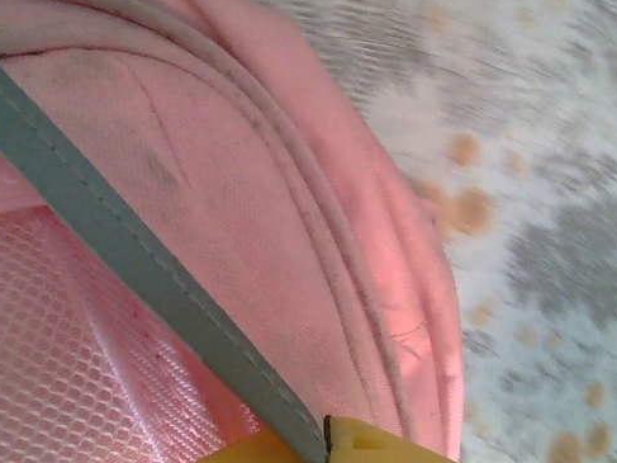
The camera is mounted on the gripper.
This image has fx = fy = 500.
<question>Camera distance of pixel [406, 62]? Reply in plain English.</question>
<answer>That's 29.5 centimetres.</answer>
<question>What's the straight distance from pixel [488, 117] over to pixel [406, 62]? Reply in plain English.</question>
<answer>About 7.1 centimetres apart.</answer>
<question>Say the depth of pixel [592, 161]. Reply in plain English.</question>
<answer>Maybe 37.1 centimetres.</answer>
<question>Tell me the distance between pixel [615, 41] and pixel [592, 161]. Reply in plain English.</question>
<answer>Around 9.8 centimetres.</answer>
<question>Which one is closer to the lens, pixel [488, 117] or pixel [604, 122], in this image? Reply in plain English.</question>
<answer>That's pixel [488, 117].</answer>
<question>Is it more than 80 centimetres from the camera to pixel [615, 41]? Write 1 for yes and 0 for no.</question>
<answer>0</answer>
